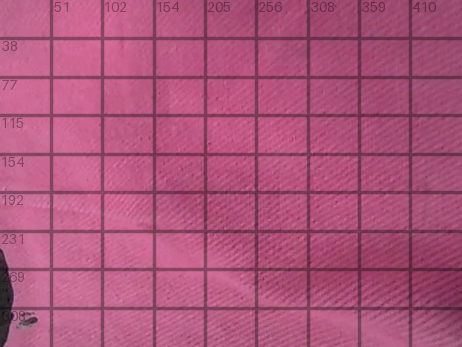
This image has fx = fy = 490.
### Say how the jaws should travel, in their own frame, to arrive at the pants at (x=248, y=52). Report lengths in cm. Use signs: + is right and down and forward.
(0.2, -3.1, 4.0)

